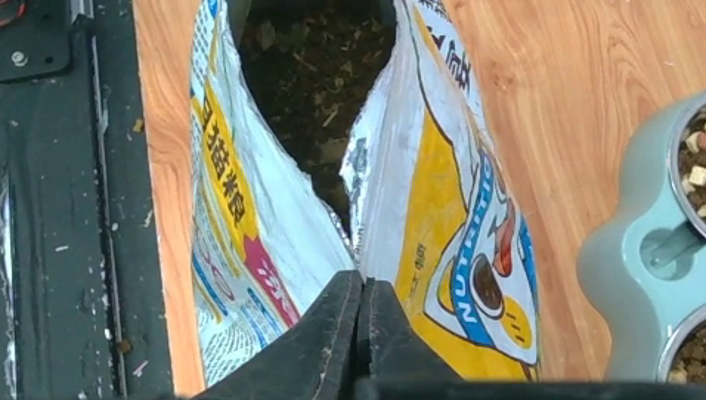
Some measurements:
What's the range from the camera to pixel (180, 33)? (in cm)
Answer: Roughly 51.1 centimetres from the viewpoint.
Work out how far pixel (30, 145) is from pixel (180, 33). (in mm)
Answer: Roughly 141 millimetres in a straight line.
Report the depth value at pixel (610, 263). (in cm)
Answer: That's 40.0 centimetres.
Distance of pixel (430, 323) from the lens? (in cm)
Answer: It's roughly 19.5 centimetres from the lens.
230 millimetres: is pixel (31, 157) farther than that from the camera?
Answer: Yep
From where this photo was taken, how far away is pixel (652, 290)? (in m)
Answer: Roughly 0.379 metres from the viewpoint.
